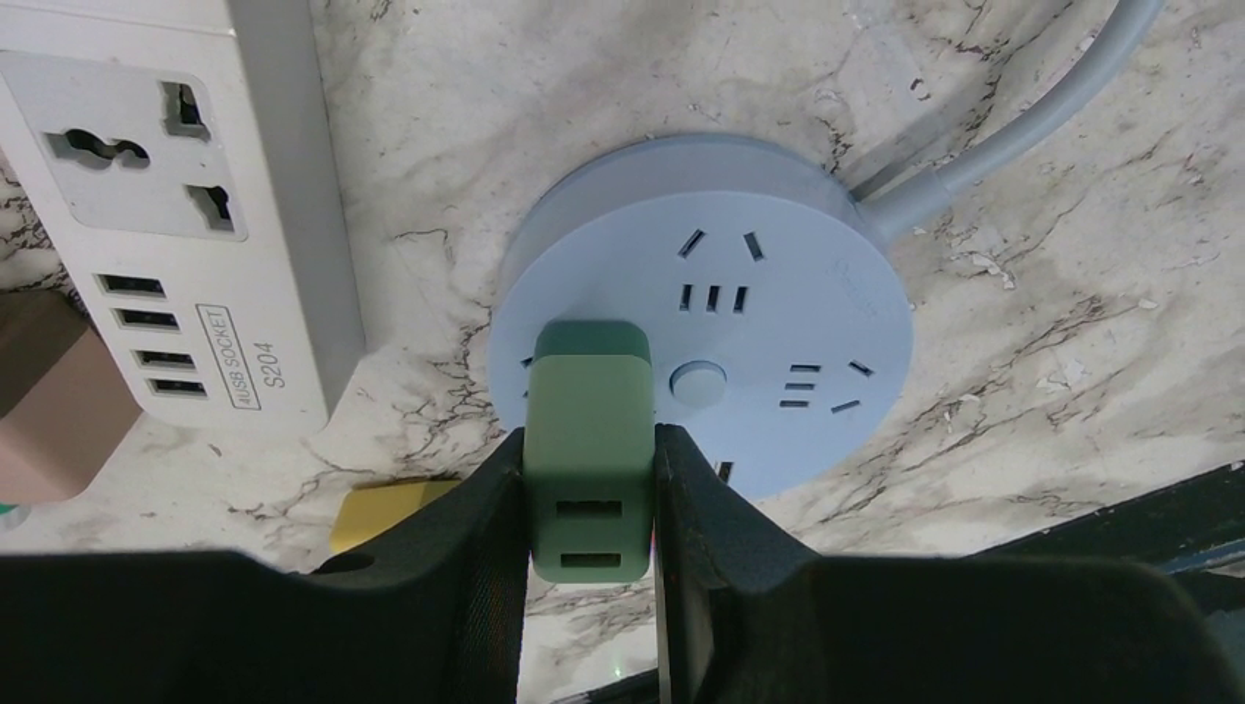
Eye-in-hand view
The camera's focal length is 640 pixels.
<question>Measure the width of the green plug from the image. (Unit: cm)</question>
<answer>2.5 cm</answer>
<question>Report the longest visible dimension of the green plug. (Unit: cm)</question>
<answer>5.7 cm</answer>
<question>Which one's further back, the round blue socket or the green plug?</question>
<answer>the round blue socket</answer>
<question>Let me know the depth of the white strip. (Unit: cm)</question>
<answer>12.6 cm</answer>
